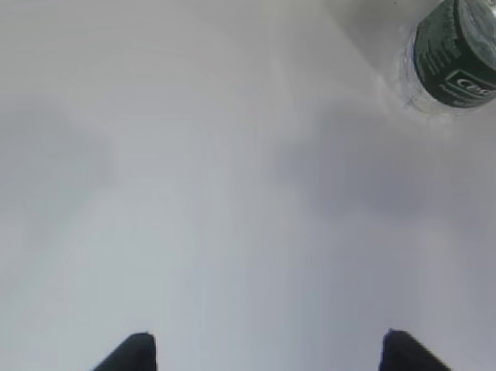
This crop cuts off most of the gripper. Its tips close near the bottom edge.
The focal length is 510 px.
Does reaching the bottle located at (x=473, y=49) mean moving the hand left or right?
right

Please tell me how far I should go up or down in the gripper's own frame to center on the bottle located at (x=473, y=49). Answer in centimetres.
6.6 cm up

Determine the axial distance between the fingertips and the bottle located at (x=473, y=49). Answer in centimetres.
15.8 cm

